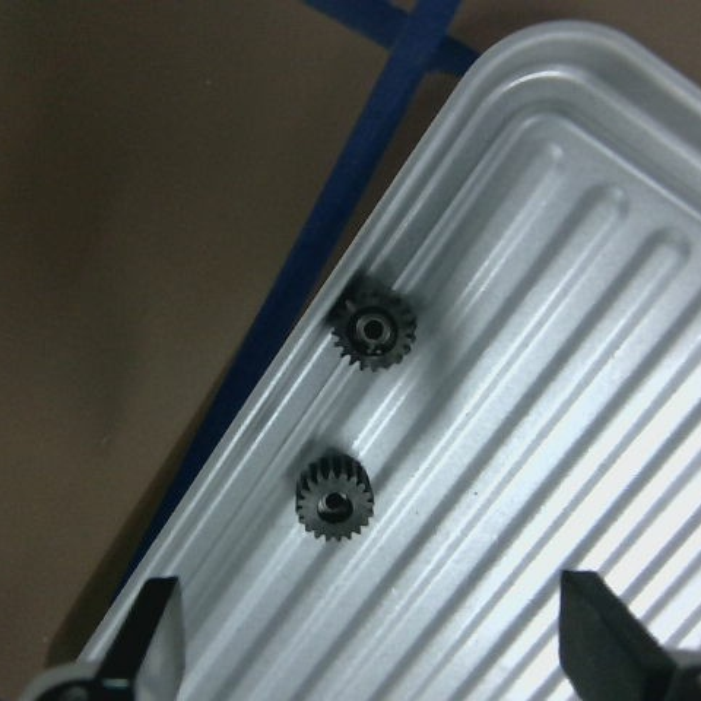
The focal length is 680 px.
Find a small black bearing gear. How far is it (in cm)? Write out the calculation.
Location: (335, 500)
Edge pixels: (334, 454), (334, 538)
Apparent span = 538 - 454 = 84 px
Actual span ≈ 2.3 cm
Depth = focal length * actual span / apparent span = 680 * 2.3 / 84 = 18.6 cm
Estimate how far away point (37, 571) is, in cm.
21.0
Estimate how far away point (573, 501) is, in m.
0.19
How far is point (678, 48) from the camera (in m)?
0.17
